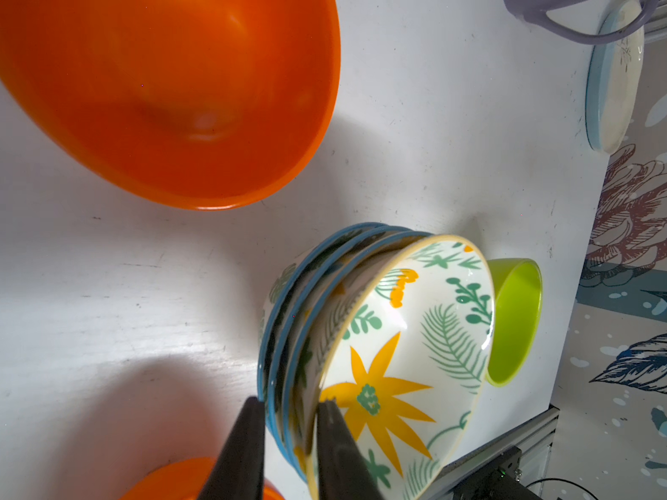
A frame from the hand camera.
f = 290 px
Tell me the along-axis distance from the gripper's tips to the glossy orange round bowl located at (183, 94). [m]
0.08 metres
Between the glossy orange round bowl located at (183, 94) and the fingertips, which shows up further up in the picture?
the glossy orange round bowl located at (183, 94)
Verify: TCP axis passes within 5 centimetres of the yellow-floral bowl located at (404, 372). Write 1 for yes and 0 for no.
0
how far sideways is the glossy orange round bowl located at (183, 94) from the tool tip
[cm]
left 5 centimetres
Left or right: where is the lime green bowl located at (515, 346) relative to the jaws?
right
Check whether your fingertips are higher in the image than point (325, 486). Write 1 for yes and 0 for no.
1
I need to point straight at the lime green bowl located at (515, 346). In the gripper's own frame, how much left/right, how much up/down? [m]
right 0.22 metres, down 0.12 metres
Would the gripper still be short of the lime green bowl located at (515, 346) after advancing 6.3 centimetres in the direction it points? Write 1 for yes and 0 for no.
1
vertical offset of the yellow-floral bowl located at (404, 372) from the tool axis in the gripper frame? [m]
down 0.05 metres
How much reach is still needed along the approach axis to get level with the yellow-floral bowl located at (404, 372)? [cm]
6 centimetres
